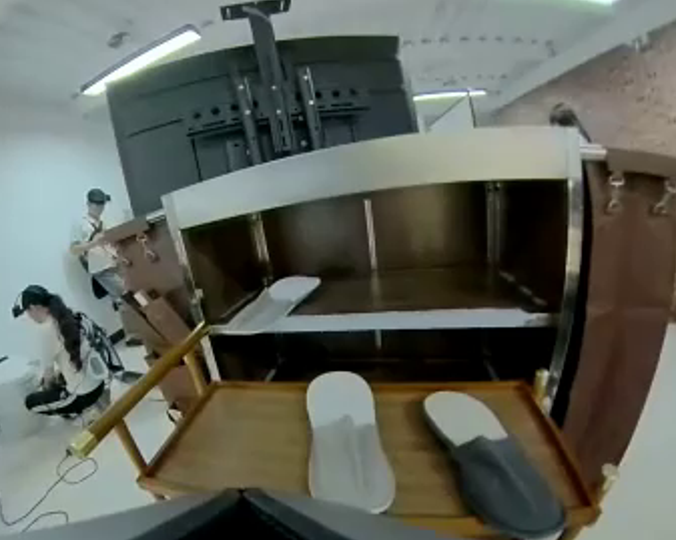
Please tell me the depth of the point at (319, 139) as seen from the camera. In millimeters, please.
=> 1058 millimeters
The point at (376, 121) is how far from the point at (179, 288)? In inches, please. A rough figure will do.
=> 39 inches
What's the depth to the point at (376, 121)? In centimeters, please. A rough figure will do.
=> 121 centimeters
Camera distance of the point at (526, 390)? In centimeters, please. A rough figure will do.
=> 51 centimeters
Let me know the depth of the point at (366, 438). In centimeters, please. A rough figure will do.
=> 40 centimeters
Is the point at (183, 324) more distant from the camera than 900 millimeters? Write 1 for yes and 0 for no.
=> 0
